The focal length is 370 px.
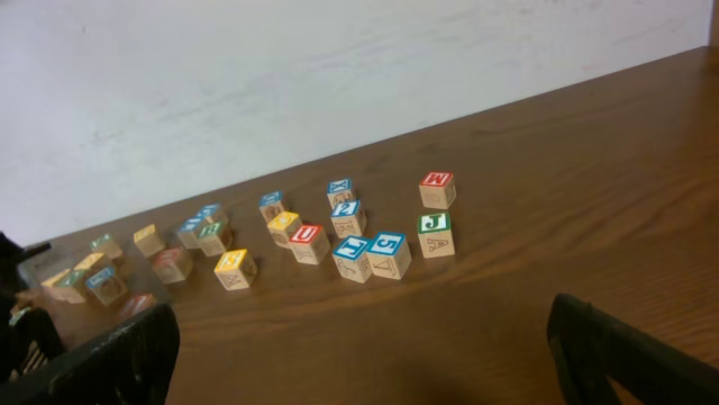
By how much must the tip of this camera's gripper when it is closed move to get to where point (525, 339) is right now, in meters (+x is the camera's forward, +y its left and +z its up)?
(0.161, -0.120, -0.063)

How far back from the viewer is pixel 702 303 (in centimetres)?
24.2

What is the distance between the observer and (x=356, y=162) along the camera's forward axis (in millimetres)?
575

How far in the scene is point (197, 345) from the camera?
1.125 ft

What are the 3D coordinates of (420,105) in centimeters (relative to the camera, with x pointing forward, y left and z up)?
(59.8, -10.6, 15.7)

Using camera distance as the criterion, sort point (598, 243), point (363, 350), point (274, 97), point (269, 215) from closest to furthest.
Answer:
point (363, 350), point (598, 243), point (269, 215), point (274, 97)

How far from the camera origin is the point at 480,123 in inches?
22.40

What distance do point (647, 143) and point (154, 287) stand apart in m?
0.60

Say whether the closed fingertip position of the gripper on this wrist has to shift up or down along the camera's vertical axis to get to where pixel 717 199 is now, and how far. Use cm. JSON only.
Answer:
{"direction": "up", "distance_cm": 3.6}

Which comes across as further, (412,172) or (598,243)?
(412,172)

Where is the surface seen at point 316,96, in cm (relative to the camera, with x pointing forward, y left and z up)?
(57.8, 6.3, 16.6)

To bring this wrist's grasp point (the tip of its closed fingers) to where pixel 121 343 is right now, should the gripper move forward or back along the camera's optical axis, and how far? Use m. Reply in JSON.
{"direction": "back", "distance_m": 0.021}

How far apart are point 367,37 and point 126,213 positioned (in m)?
0.53

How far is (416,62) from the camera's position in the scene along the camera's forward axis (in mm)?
564

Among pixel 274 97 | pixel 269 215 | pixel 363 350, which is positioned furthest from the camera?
pixel 274 97

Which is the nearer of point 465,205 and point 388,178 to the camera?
point 465,205

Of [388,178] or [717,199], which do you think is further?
[388,178]

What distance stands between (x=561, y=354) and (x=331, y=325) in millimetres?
248

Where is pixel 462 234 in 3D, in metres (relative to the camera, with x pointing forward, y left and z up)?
(0.366, -0.107, -0.034)

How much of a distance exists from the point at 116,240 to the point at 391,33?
54.7cm

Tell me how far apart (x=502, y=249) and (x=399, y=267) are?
97 mm

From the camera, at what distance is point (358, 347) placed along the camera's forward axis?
0.952ft

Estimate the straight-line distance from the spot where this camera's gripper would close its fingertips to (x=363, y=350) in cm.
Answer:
21.0

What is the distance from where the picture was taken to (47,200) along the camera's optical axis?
643mm

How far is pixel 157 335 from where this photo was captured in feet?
0.28

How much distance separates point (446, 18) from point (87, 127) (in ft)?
1.94

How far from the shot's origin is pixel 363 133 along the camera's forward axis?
61.5 centimetres
